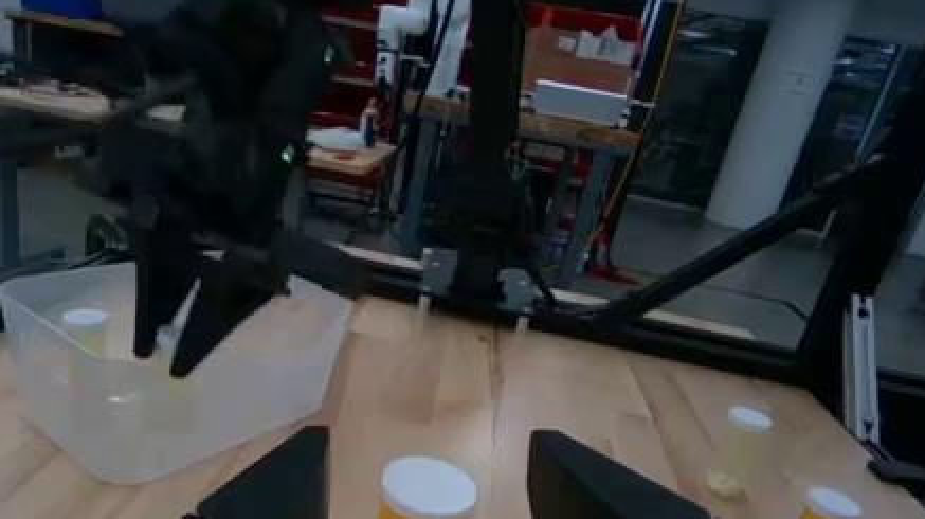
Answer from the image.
wrist image vertical delta from the gripper axis to the round white cap at pixel [830, 503]: 16 cm down.
tool tip to the round white cap at pixel [830, 503] along axis: 24 cm.
required lateral move for the round white cap at pixel [830, 503]: Right.
